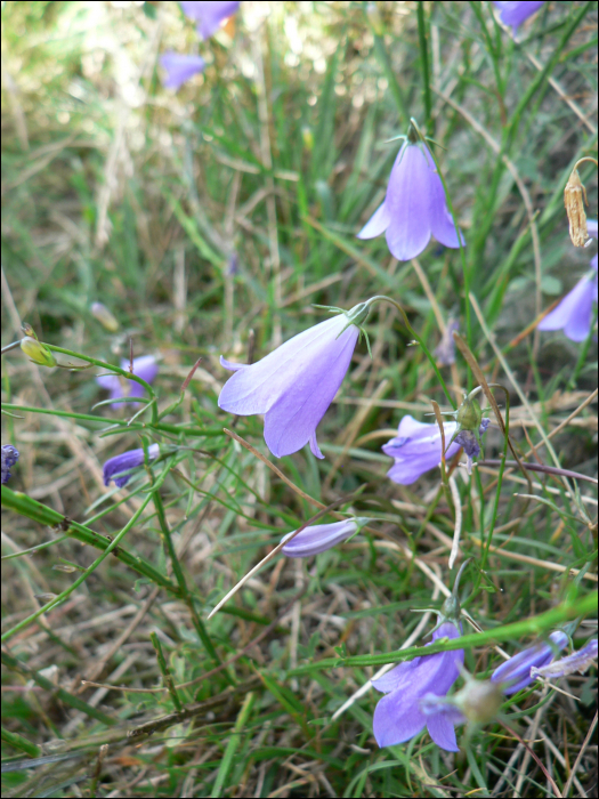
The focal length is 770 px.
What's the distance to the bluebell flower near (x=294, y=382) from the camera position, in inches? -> approximately 4.0 in
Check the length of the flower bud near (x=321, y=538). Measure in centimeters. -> approximately 1.3 cm
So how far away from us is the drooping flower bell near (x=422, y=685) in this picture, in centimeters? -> approximately 9.3 cm
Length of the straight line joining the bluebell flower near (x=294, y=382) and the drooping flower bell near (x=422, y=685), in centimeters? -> approximately 4.1 cm
